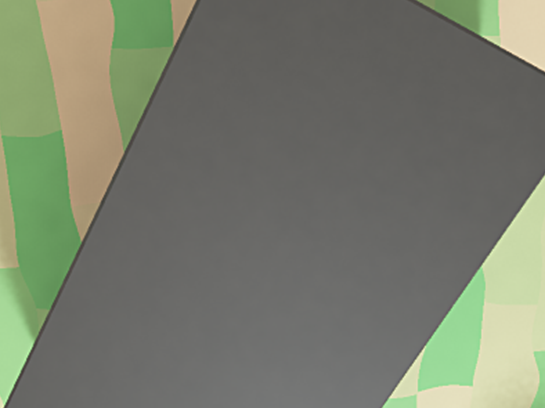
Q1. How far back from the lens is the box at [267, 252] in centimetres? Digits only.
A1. 16.1

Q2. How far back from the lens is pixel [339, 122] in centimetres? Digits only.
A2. 15.1

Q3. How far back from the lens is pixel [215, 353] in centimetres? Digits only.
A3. 16.9

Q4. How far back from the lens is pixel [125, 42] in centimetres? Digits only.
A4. 22.3

